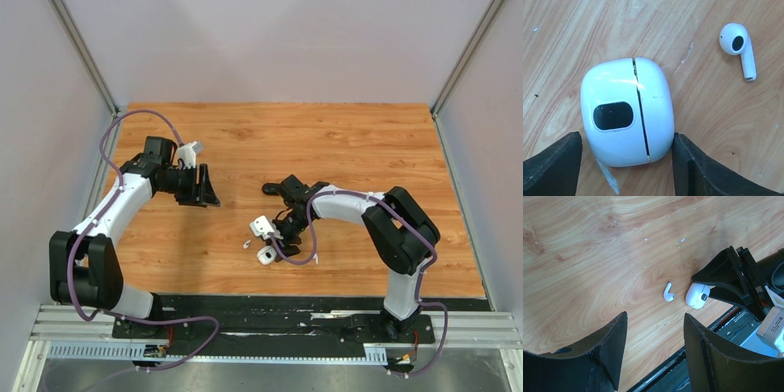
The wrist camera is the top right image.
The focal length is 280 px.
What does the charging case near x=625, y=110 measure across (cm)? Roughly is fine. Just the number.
4
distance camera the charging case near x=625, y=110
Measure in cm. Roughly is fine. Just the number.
13
